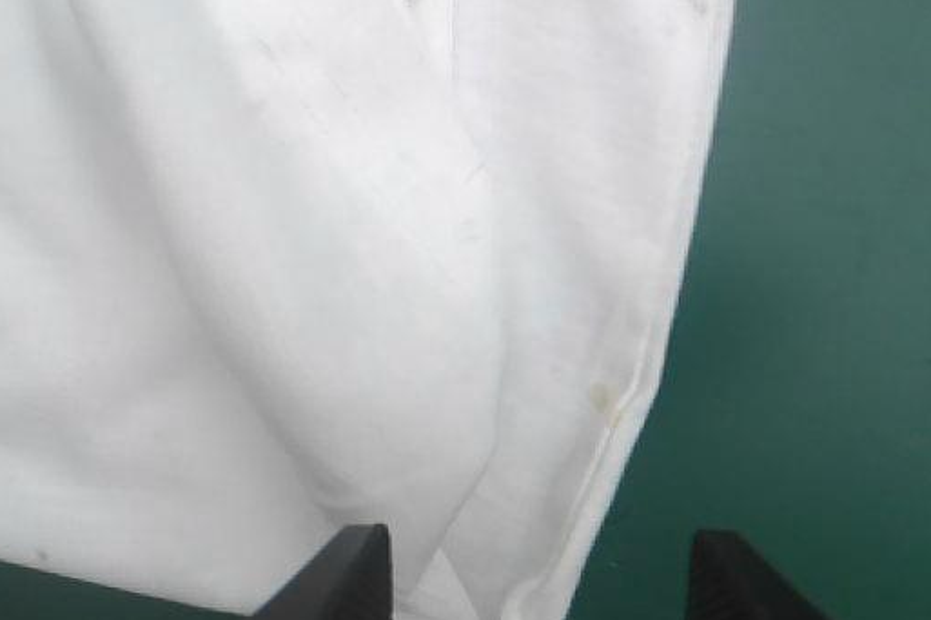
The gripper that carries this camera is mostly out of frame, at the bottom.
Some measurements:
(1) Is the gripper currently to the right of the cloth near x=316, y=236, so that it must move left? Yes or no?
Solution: yes
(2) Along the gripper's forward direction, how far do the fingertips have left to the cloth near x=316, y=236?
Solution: Approximately 2 in.
